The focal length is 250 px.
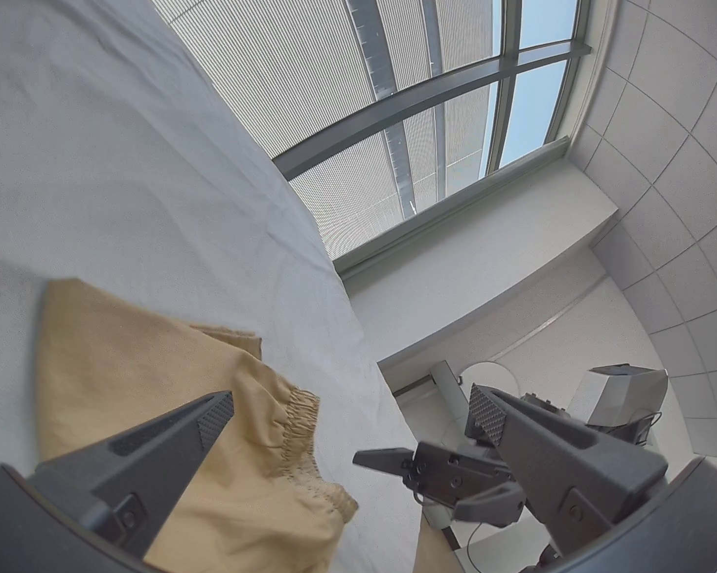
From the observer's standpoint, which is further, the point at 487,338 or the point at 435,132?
the point at 487,338

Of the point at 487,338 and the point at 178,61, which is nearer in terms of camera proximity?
the point at 178,61

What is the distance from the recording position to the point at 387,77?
1.083 meters

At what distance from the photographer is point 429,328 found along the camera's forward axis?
191.7 centimetres

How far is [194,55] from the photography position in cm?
61.4

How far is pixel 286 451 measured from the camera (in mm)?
211

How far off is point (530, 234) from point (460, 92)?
4.303 ft

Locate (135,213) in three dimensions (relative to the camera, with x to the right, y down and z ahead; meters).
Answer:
(-0.220, -0.069, 0.191)

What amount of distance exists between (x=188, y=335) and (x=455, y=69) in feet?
5.930

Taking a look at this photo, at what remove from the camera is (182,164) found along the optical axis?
1.008 feet

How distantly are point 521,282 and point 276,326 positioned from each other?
2116 mm

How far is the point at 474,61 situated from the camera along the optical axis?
1.139m

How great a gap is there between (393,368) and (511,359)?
1210 mm

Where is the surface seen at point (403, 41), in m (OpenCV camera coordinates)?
(0.239, -1.208, 0.921)

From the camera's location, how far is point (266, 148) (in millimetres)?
1166

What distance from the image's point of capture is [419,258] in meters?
2.041

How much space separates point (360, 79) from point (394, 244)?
123.1 centimetres

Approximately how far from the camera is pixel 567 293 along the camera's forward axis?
2.293 meters

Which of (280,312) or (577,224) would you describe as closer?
(280,312)

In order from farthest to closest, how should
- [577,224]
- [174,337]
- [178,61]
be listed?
[577,224] → [178,61] → [174,337]

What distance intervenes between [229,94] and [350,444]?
50.95 inches

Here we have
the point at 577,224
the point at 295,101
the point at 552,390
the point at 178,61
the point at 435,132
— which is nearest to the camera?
the point at 178,61

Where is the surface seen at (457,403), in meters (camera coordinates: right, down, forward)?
(0.916, 1.081, 2.167)
